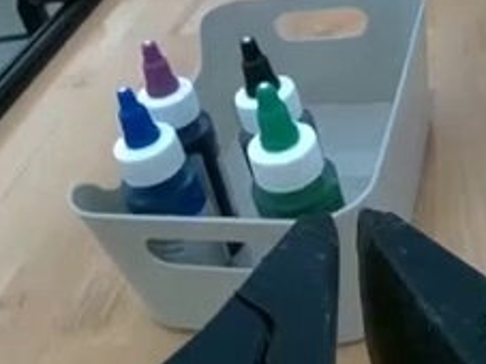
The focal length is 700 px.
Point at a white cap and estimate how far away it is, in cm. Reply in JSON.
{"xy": [285, 168], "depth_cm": 26.2}
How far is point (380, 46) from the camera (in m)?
0.423
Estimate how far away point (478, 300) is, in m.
0.074
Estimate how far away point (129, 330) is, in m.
0.349
